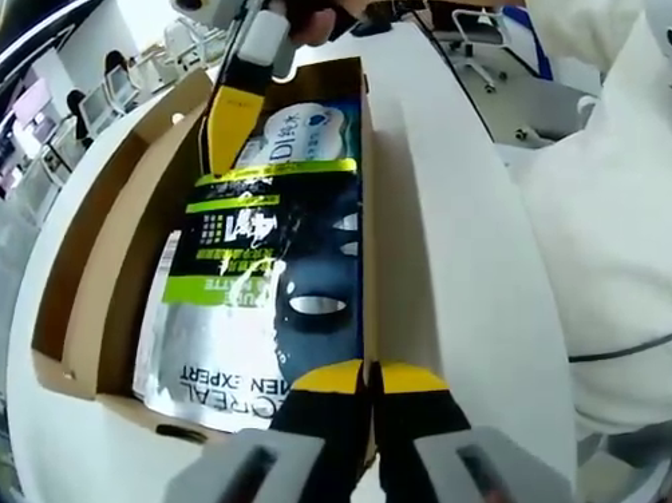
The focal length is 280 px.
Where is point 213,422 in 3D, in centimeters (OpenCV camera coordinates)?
(-6.3, 8.5, 11.3)

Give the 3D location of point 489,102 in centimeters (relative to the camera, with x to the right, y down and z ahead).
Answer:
(93.8, -93.0, 138.8)

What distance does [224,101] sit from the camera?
133 mm

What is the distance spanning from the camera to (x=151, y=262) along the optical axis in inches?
6.76

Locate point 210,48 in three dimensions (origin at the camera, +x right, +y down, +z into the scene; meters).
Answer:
(-1.202, -1.820, 1.902)

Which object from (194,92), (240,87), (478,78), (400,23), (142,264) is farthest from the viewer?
(478,78)

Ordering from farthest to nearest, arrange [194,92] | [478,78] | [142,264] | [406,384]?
[478,78], [194,92], [142,264], [406,384]

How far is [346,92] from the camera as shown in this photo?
9.60 inches

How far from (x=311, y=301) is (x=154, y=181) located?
165mm

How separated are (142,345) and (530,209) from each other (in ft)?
1.03

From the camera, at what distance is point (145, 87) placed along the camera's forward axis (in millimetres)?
2631

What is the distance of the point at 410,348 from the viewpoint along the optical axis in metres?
0.17

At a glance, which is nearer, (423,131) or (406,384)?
(406,384)

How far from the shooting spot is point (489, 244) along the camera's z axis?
0.20 m

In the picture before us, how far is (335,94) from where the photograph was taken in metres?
0.25

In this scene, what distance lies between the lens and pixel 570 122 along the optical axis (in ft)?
1.89

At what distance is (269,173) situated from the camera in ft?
0.60

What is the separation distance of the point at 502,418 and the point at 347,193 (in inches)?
6.89

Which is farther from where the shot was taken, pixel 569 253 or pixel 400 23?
pixel 400 23

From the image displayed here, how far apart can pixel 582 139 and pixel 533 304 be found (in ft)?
0.70

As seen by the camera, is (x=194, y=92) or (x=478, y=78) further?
(x=478, y=78)

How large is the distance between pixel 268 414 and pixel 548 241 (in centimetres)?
22.9

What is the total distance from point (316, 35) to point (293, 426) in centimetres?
21.6
